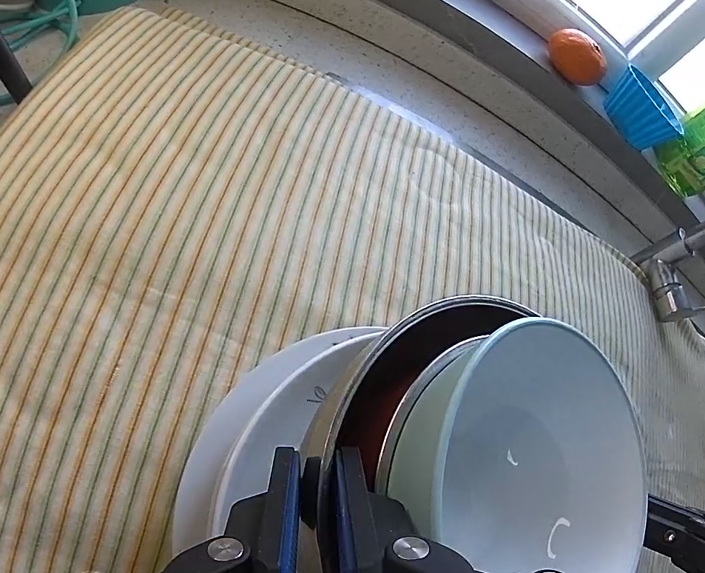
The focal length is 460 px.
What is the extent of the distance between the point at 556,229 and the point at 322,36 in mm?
302

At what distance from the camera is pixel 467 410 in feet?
0.422

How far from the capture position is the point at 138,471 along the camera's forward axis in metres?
0.172

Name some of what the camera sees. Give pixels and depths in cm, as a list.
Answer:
- light blue bowl [540,451]: 14.1 cm
- blue cup [641,106]: 44.0 cm
- striped cloth [120,236]: 21.1 cm

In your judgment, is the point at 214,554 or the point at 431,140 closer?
the point at 214,554

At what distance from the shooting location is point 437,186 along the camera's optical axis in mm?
338

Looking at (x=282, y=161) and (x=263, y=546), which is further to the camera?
(x=282, y=161)

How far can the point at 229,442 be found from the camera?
16.9 cm

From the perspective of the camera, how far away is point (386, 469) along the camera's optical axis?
0.108m

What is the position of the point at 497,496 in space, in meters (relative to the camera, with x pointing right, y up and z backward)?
(0.048, -0.065, -0.129)

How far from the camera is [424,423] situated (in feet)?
0.352

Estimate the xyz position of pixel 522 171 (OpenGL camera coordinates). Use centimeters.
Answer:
(19.1, 13.3, -47.8)

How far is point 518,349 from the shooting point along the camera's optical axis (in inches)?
5.31

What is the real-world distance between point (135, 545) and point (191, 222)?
164 mm

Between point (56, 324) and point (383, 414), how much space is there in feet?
0.522

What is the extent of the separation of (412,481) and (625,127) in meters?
0.562

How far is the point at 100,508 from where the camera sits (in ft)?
0.515

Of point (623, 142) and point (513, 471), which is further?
point (623, 142)
